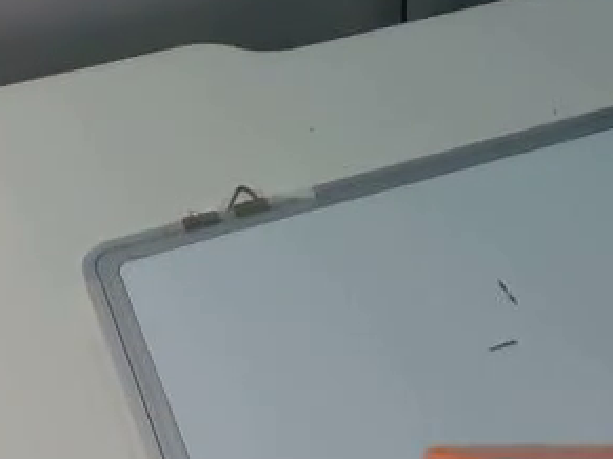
**Question:** How far is the point at 264,367 from the point at 367,165? In cm, please.
**Answer:** approx. 16.3 cm

**Question:** How far is the point at 287,15 from the point at 552,236? In cm, please.
**Answer:** approx. 30.2 cm

**Question:** How far is the point at 496,388 from the point at 64,148? In cm, please.
**Answer:** approx. 29.7 cm

**Question:** Depth estimate for the point at 367,165, please. In cm, please.
**Answer:** approx. 70.5 cm

